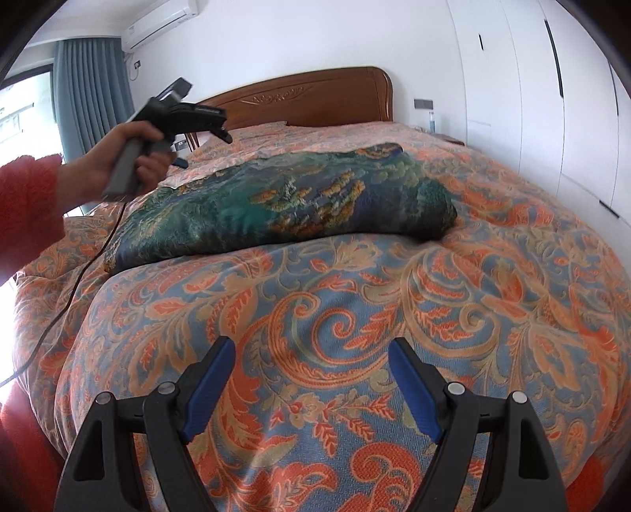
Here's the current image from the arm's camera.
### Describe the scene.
A bedroom is seen from behind two black gripper jaws with blue pads, facing a bed with an orange and blue patterned cover. A long dark green patterned bundle lies across the bed, and a hand on the left holds a dark handheld device with a cable. Behind are a carved wooden headboard, white walls and cabinets, and a blue curtain by a window.

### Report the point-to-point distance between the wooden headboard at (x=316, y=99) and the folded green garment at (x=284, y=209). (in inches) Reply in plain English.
Estimated: 70.2 inches.

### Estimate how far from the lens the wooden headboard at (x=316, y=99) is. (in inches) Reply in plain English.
Somewhere near 60.0 inches.

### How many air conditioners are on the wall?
There is one air conditioner on the wall.

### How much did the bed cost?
Can't tell from the photo.

